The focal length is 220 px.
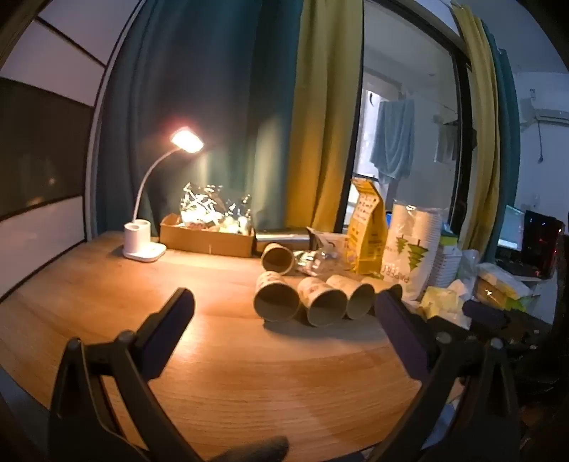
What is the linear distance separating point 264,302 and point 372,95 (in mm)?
2041

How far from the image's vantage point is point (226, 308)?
0.348 metres

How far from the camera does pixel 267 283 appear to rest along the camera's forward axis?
327mm

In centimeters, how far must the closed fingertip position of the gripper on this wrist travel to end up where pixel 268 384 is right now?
16.2

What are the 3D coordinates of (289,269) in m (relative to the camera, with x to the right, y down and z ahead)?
(0.017, 0.087, 0.515)

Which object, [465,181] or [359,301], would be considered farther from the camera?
[465,181]

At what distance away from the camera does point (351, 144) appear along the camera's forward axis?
622mm

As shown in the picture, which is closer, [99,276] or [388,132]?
[99,276]

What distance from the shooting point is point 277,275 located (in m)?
0.376

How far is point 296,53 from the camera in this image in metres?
0.443

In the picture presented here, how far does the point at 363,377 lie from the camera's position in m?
0.227

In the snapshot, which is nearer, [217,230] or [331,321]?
[331,321]

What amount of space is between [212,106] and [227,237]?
381 millimetres

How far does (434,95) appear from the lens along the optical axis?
57.41 inches

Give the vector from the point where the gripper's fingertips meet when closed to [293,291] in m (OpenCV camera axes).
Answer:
(0.017, 0.059, 0.205)

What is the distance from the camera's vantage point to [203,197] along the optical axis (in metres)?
0.584

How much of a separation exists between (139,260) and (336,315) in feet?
1.424

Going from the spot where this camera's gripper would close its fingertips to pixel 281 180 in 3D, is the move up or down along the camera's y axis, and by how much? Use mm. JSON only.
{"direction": "up", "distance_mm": 178}

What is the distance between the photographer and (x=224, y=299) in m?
0.370

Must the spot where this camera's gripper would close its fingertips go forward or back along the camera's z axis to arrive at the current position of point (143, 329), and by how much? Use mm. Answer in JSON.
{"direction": "back", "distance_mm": 64}

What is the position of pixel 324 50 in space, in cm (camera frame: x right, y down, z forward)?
(12.1, -52.5, 46.1)

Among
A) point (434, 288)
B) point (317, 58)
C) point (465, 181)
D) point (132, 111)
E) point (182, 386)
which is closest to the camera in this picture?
point (182, 386)

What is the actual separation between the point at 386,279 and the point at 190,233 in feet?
1.646

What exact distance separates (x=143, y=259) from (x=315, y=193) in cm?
49.2

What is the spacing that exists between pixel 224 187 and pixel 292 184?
0.666 ft

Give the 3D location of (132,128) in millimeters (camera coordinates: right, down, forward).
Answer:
(-410, -283, 445)

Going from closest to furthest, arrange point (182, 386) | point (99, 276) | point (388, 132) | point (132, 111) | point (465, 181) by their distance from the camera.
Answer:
point (182, 386) → point (99, 276) → point (132, 111) → point (465, 181) → point (388, 132)
